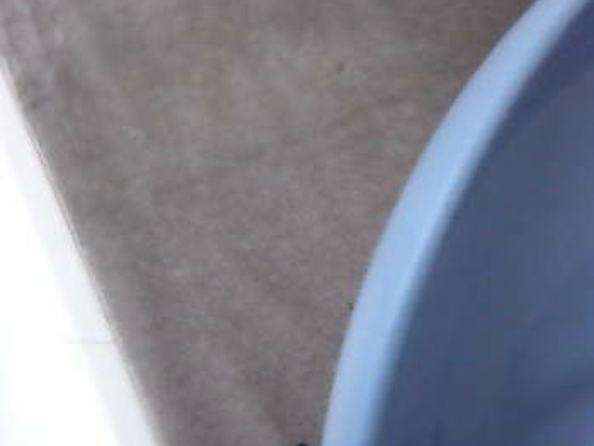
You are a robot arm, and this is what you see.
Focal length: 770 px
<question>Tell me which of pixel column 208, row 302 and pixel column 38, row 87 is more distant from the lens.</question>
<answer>Pixel column 38, row 87</answer>
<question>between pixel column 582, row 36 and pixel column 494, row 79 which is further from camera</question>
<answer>Pixel column 582, row 36</answer>
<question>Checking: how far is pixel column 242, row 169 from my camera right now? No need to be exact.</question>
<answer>Approximately 14 inches</answer>
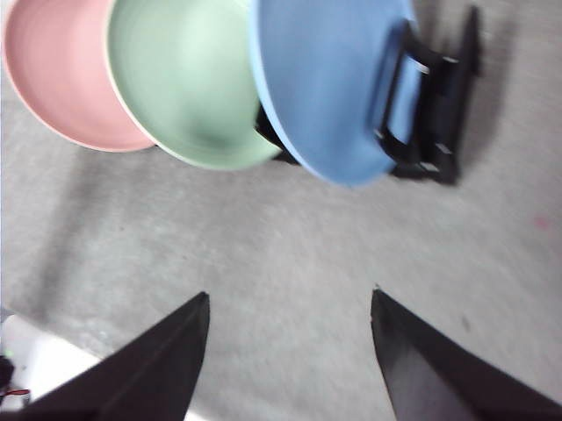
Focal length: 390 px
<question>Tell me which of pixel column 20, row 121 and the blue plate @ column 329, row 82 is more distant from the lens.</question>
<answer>Pixel column 20, row 121</answer>
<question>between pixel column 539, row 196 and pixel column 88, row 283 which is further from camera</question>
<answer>Pixel column 88, row 283</answer>
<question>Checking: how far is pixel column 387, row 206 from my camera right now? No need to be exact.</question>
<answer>Approximately 14 inches</answer>
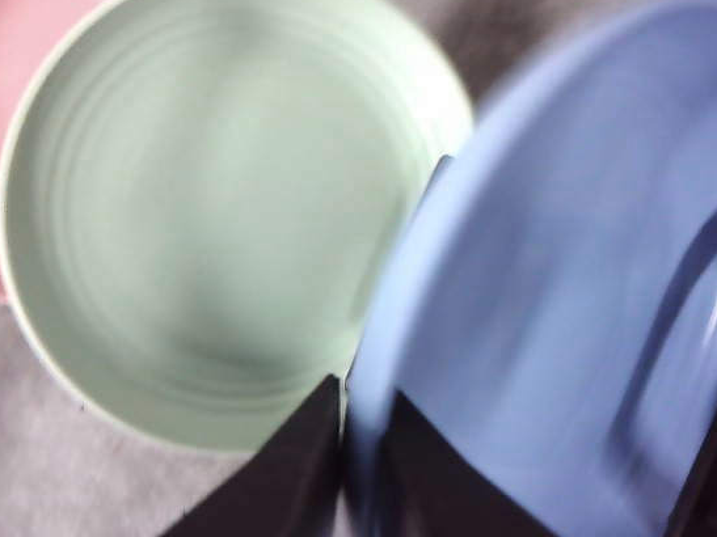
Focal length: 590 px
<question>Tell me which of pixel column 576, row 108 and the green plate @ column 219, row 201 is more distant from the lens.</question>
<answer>The green plate @ column 219, row 201</answer>
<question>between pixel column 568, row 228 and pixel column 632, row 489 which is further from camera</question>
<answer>Pixel column 632, row 489</answer>
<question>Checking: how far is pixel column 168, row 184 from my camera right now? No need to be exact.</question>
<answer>Approximately 10 inches</answer>
